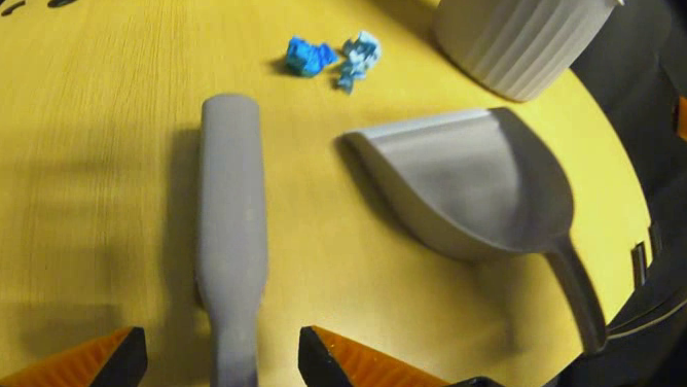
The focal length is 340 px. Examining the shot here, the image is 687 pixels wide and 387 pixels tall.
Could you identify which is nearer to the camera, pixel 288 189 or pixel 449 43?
pixel 288 189

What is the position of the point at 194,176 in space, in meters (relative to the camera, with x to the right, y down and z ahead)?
(-0.099, -0.013, 0.203)

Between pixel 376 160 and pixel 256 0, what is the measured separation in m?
0.282

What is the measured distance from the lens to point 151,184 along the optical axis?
189 millimetres

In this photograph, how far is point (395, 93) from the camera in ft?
1.026

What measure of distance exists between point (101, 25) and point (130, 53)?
0.274 feet

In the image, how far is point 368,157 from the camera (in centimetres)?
23.7

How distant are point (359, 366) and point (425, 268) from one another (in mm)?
136

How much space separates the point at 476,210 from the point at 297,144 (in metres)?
0.164

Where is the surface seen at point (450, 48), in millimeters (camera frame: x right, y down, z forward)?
(152, -196, 367)

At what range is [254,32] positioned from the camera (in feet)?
0.966

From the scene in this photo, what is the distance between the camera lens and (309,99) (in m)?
0.271

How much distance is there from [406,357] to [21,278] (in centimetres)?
26.4

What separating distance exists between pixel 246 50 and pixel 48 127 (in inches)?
7.79

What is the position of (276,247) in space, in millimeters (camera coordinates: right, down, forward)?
(-42, 39, 204)

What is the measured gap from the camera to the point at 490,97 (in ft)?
1.212

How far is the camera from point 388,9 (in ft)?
1.328

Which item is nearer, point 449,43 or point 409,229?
point 409,229

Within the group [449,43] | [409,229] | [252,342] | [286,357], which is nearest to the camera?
[252,342]

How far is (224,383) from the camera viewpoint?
0.353 feet

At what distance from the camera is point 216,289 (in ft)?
0.427

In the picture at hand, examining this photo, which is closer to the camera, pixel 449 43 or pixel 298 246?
pixel 298 246

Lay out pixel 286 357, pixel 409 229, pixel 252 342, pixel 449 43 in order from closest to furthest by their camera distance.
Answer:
pixel 252 342 → pixel 286 357 → pixel 409 229 → pixel 449 43
